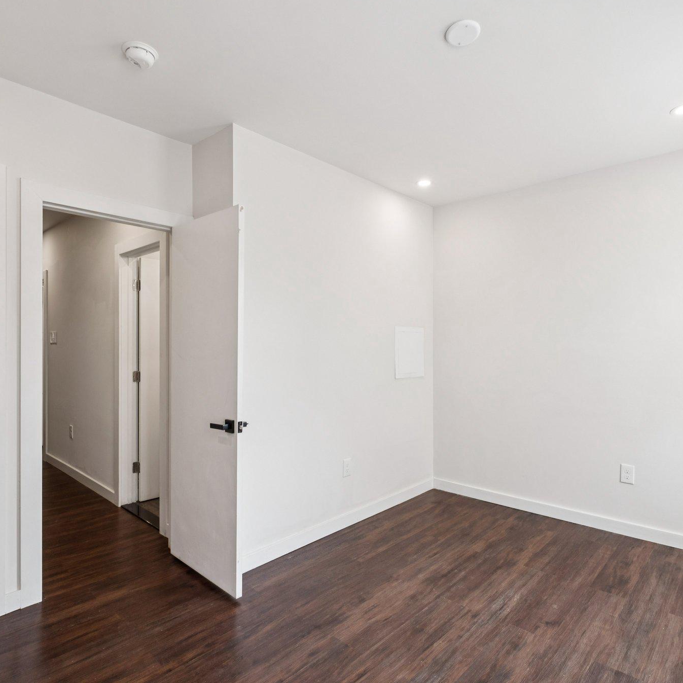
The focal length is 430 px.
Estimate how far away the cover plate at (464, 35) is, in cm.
169.9
